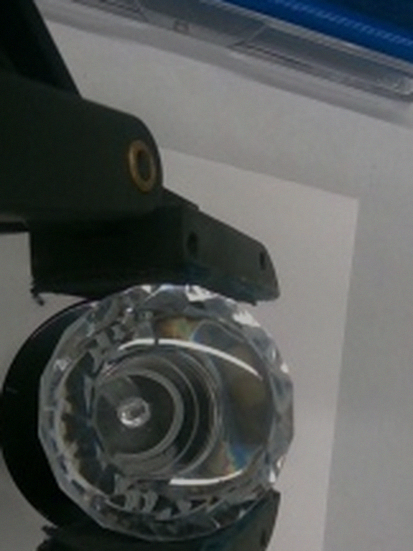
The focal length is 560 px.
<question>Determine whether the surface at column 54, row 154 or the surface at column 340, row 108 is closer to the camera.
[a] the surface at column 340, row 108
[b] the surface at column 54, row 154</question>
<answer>[b]</answer>
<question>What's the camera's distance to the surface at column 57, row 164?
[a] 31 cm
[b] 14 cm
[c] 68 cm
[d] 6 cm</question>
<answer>[d]</answer>
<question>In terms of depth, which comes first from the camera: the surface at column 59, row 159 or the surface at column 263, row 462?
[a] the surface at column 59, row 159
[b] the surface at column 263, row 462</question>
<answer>[a]</answer>
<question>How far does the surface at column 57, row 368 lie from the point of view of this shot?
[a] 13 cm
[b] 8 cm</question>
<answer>[b]</answer>
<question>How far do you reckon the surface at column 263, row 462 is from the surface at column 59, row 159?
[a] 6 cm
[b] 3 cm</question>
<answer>[a]</answer>
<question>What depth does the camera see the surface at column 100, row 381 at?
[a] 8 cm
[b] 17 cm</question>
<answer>[a]</answer>
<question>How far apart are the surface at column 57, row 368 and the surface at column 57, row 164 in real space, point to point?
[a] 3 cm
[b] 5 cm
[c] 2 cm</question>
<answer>[a]</answer>
